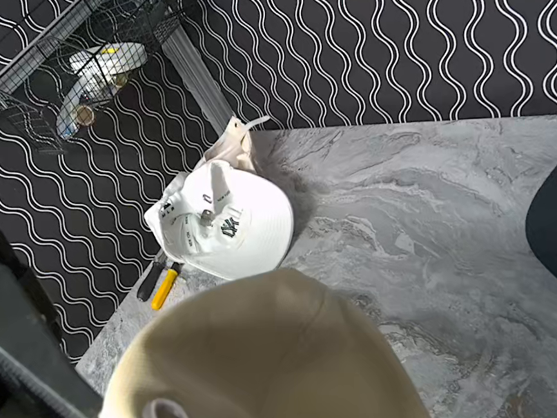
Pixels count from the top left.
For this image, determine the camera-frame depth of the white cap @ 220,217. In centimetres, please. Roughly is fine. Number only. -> 76
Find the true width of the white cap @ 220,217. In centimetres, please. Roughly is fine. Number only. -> 24
